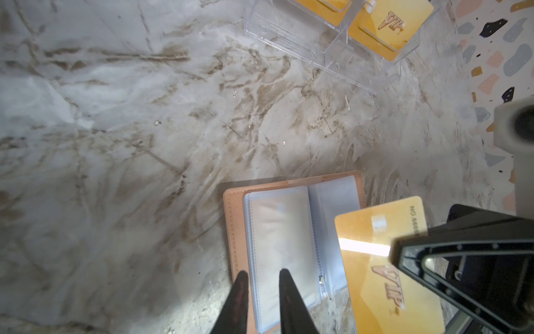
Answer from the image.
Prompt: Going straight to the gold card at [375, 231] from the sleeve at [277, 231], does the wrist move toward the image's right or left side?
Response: Right.

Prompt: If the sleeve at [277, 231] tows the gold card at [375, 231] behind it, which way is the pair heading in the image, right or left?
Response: Left.

